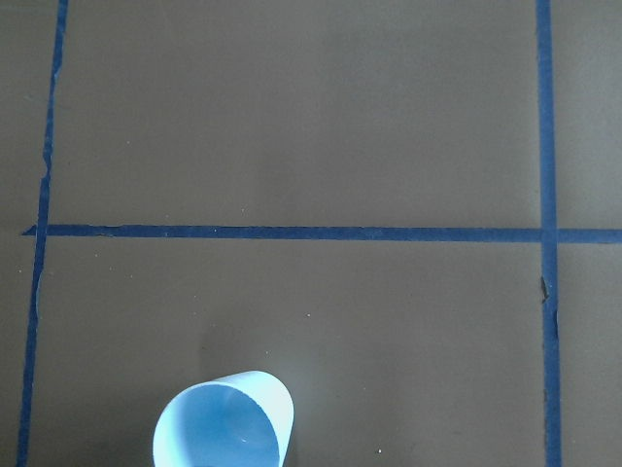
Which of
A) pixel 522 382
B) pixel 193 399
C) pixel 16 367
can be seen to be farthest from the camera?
pixel 16 367

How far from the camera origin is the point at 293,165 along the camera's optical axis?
352 millimetres

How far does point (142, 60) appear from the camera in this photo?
1.249 feet

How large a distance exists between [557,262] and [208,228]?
0.852 ft

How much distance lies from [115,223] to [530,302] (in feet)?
1.068

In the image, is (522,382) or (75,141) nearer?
(522,382)

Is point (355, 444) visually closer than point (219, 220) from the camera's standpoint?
Yes

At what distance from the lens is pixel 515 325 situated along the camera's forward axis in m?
0.316

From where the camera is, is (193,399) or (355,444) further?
(355,444)

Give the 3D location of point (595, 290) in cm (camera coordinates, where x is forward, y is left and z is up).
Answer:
(31.0, -19.6, -4.0)

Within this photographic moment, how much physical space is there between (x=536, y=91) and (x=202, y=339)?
312 millimetres

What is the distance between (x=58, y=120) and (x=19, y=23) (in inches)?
4.04

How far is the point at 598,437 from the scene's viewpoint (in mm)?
302

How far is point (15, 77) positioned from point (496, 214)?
0.423 metres

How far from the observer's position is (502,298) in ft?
1.047

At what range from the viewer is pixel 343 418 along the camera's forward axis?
328 mm

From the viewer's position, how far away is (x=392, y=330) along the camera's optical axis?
1.079 ft

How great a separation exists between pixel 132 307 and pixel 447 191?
0.262m

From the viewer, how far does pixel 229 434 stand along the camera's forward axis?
1.088ft

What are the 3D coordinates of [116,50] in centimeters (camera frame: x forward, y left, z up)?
(38.6, 16.8, 15.6)

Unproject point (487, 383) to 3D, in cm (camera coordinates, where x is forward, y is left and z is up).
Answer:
(31.6, -12.3, -10.7)

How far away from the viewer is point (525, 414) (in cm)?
31.0

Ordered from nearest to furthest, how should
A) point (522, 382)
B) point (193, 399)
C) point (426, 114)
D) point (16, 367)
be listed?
1. point (193, 399)
2. point (522, 382)
3. point (426, 114)
4. point (16, 367)
